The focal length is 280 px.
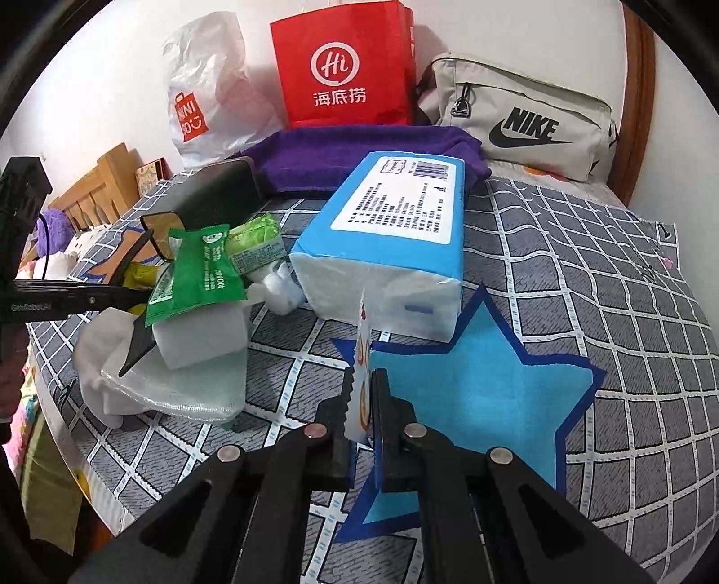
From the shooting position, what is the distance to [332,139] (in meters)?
0.41

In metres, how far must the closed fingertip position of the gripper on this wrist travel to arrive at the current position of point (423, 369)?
0.04

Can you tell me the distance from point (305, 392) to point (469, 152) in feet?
1.10

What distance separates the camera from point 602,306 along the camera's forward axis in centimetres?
15.9

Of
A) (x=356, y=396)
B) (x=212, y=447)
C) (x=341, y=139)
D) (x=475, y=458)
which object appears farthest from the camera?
(x=341, y=139)

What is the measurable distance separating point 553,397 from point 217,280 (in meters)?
0.19

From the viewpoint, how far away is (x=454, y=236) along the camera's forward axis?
0.442ft

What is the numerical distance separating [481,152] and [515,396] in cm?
39.3

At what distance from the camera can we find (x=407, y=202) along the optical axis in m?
0.16

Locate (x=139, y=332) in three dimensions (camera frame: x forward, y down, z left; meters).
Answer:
(0.119, 0.015, 0.130)

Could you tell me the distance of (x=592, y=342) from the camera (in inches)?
5.43

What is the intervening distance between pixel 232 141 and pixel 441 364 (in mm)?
519

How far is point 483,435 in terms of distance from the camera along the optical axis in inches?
4.66

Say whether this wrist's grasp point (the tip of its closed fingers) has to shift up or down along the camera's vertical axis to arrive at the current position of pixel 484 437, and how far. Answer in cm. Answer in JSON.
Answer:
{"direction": "down", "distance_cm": 2.9}

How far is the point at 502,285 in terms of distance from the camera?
18.4 cm

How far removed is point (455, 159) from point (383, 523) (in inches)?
10.14

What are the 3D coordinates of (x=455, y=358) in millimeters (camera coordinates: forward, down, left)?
(150, 30, -51)

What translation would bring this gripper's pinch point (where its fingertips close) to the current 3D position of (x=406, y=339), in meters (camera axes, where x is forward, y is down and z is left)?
(0.032, -0.017, -0.023)

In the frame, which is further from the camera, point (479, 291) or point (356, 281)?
point (479, 291)

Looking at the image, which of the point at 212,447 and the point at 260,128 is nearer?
the point at 212,447

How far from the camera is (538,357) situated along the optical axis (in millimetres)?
141

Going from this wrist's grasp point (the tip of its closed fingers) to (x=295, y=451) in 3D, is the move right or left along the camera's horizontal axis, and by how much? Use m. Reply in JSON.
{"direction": "left", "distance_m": 0.021}

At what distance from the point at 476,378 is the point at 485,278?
3.28 inches

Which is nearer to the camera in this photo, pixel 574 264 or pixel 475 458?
pixel 475 458

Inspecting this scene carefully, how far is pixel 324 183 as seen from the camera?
10.54 inches

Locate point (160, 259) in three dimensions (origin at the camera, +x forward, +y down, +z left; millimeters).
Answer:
(245, -52, 230)

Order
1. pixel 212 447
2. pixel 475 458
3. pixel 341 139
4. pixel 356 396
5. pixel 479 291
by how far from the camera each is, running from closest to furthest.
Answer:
pixel 475 458
pixel 356 396
pixel 212 447
pixel 479 291
pixel 341 139
